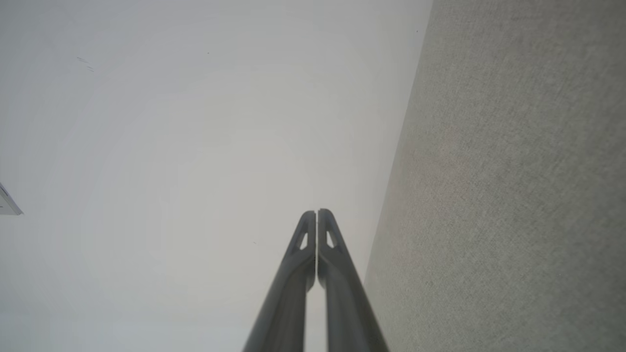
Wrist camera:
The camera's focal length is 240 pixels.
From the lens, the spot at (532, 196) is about 146 millimetres away.
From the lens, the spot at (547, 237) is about 135 millimetres away.
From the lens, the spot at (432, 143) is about 278 millimetres away.
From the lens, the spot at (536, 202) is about 143 millimetres away.
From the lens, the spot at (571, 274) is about 121 millimetres away.
